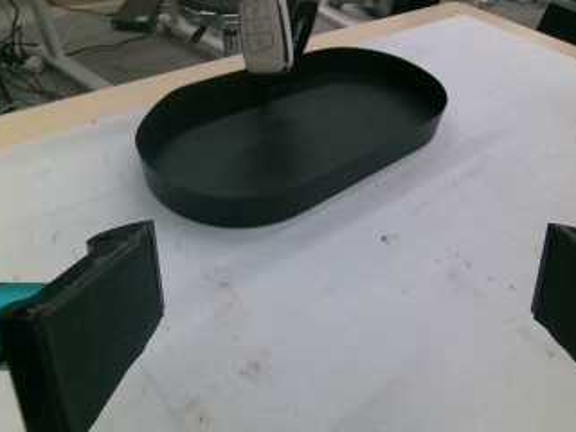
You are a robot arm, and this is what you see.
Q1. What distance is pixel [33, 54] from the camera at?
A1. 1.645 m.

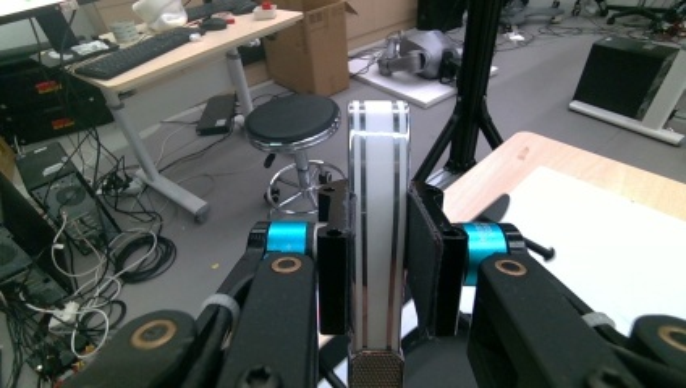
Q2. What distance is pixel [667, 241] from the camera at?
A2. 0.418 m.

